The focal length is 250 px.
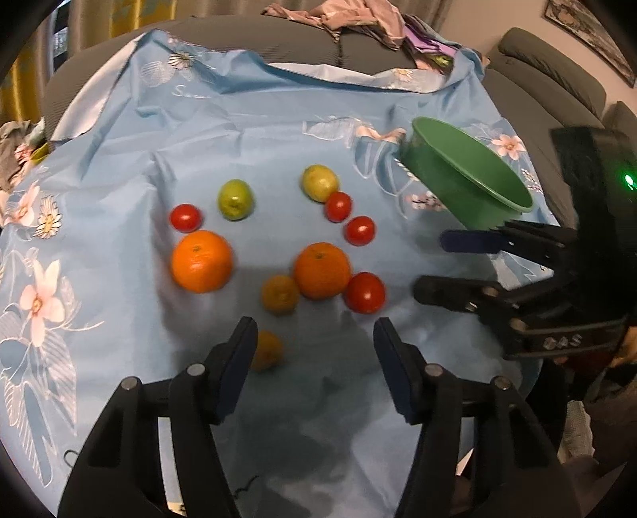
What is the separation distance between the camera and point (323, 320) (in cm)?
17.4

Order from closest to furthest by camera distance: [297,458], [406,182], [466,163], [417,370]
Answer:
[417,370], [297,458], [406,182], [466,163]

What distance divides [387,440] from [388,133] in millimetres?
398

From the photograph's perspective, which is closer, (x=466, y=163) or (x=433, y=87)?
(x=466, y=163)

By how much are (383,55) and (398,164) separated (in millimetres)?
529

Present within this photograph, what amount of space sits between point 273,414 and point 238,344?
0.07 metres

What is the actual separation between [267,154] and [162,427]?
29.5cm

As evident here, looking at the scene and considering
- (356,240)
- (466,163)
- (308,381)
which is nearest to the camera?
(308,381)

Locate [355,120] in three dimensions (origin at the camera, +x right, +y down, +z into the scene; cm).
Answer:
(5.4, -21.0, 32.2)

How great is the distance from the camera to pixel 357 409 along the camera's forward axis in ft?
0.44

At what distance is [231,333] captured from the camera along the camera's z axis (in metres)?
0.15

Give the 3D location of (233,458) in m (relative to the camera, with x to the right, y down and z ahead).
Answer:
(-0.051, 0.117, 0.101)

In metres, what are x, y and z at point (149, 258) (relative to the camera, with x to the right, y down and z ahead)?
(-0.120, -0.002, 0.142)

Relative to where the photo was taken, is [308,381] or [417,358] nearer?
[417,358]

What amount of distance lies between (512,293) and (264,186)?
0.24 m

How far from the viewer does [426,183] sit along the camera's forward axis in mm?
255

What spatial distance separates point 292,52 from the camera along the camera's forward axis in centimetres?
42.1

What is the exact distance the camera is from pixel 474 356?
6.87 inches

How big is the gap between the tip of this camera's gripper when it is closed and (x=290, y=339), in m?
0.04

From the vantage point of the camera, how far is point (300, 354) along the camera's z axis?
156 mm

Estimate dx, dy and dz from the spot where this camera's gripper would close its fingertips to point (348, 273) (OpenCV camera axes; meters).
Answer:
(0.021, -0.025, 0.045)

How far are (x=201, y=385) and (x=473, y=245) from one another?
0.19 meters

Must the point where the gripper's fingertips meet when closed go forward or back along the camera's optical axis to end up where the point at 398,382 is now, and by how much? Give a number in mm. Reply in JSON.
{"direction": "back", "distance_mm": 53}

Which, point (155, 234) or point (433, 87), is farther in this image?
point (433, 87)

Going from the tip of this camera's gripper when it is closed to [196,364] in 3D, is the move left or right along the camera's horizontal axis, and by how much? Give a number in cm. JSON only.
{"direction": "left", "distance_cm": 4.4}

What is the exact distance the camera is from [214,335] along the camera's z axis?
0.15 metres

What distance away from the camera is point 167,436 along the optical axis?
0.10 meters
